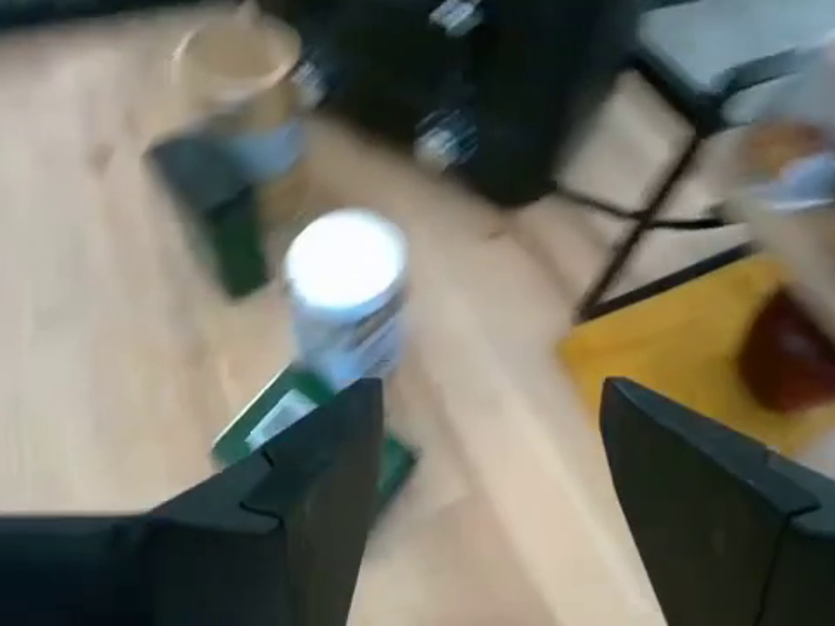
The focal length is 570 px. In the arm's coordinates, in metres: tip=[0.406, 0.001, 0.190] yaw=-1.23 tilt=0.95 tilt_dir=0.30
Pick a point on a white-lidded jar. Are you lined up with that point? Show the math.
White-lidded jar: at (350, 286)
Spot straight below the gripper: (437, 573)
Gap right in the picture ≈ -0.041 m
Gap up in the picture ≈ 0.087 m
Picture right, in the arm's axes = (cos(yaw), sin(yaw)) = (cos(-1.23), sin(-1.23)) = (0.334, -0.942)
Picture up, in the arm's axes = (-sin(yaw), cos(yaw)) = (0.942, 0.334)
Move = gap right * picture right + gap up * picture up = -0.041 * (0.334, -0.942) + 0.087 * (0.942, 0.334) = (0.068, 0.068) m
New position = tip + move = (0.406, 0.001) + (0.068, 0.068) = (0.474, 0.069) m
Distance to move = sqrt(0.068^2 + 0.068^2) = 0.096 m
Lined up (within 0.02 m)? 0.096 >= 0.02, so no
